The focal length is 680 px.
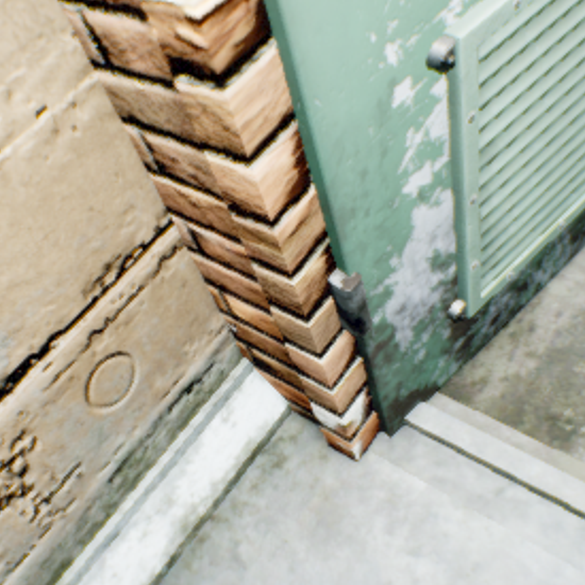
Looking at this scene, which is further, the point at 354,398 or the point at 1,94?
the point at 354,398

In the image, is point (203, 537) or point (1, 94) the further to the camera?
point (203, 537)

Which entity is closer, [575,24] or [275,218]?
[275,218]

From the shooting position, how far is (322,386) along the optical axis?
1.28 metres

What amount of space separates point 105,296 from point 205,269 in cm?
22

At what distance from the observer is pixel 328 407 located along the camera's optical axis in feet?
4.44

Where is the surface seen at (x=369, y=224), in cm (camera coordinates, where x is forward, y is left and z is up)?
(106, -12, 10)

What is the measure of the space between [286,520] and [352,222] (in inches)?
29.8

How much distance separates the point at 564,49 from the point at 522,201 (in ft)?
0.95

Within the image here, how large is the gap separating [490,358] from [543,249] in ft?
0.90

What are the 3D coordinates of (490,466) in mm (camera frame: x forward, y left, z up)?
(1429, -417, -374)

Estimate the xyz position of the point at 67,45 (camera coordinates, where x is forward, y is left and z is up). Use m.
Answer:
(0.94, 0.31, 0.33)

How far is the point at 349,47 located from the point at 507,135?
439 millimetres

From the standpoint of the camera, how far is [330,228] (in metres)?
1.03

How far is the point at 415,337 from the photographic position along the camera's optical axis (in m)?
1.36

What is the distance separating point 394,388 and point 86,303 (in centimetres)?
65

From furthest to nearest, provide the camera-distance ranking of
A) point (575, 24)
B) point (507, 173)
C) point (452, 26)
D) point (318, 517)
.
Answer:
point (318, 517) → point (507, 173) → point (575, 24) → point (452, 26)

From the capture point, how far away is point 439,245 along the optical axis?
1.24 m

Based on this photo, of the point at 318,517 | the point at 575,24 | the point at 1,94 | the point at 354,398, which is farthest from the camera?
the point at 318,517

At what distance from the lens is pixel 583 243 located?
5.67ft

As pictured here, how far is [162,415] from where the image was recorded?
4.59ft

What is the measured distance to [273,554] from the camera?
4.69 feet

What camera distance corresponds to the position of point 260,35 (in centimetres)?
79
